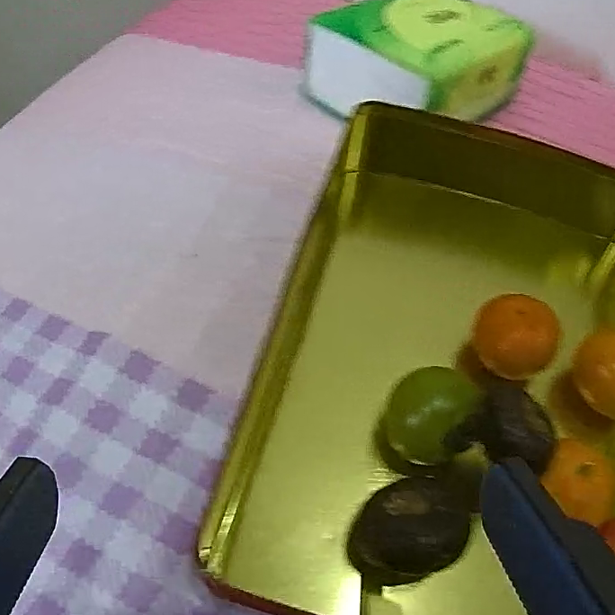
> Is the green fruit at (428, 426) or the purple checked cloth at (4, 363) the nearer one?
green fruit
> how far away is the green tissue pack at (417, 53) from the tin at (453, 255)
I need it in cm.
11.5
> How long does the green fruit at (428, 426) measure from end to end, in cm?
3.7
